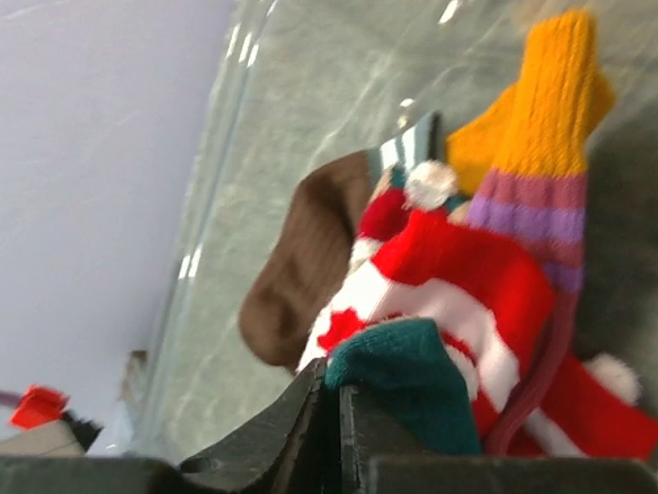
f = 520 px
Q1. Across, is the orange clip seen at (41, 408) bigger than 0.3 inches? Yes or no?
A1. yes

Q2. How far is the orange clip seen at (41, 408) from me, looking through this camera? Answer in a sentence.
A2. The orange clip seen at (41, 408) lies at roughly 9.2 inches from the camera.

